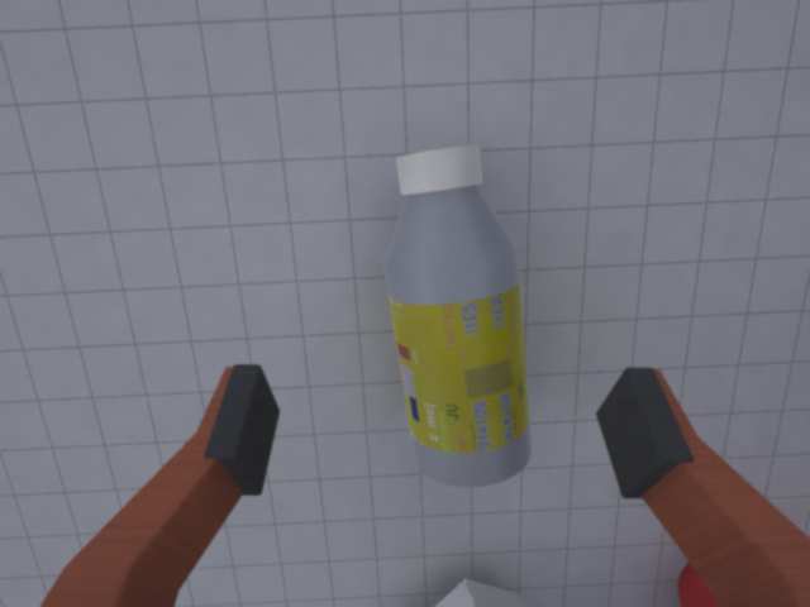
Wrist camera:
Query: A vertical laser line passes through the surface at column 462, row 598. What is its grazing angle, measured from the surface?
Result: About 20°
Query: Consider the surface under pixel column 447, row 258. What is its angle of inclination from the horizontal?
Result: About 28°
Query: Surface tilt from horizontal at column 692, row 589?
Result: About 73°
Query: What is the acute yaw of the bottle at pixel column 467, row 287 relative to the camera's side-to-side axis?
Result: About 82°
